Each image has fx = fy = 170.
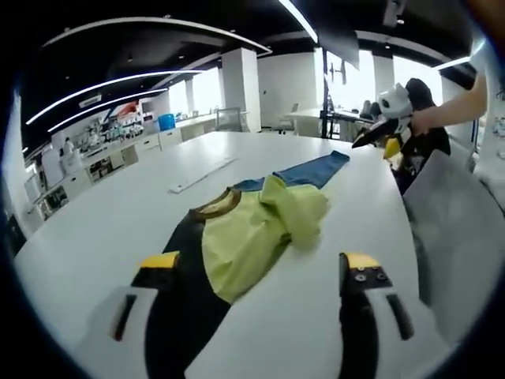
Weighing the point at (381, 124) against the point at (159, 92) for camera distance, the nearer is the point at (381, 124).
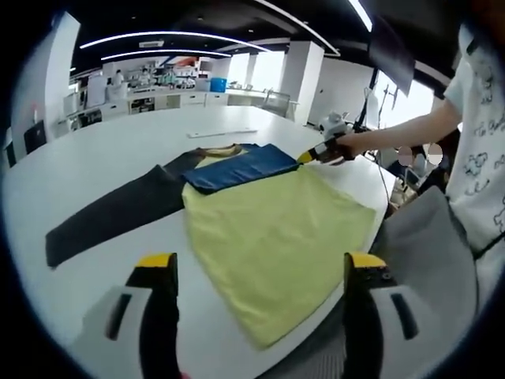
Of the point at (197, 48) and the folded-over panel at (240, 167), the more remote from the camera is the point at (197, 48).
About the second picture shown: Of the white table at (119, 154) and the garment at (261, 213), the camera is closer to the garment.
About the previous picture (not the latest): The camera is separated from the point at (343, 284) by 7.5 cm.
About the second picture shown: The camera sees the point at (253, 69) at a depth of 548.0 cm.
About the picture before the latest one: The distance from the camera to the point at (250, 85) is 409.2 cm.
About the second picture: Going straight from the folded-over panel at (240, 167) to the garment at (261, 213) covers 14.9 cm.
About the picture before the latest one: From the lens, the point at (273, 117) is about 518.2 cm away.
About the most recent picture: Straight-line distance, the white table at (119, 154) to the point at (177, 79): 623.6 cm.
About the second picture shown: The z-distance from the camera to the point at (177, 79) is 464.0 cm.
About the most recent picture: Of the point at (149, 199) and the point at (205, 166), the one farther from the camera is the point at (205, 166).
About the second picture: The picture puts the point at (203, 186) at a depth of 30.3 cm.
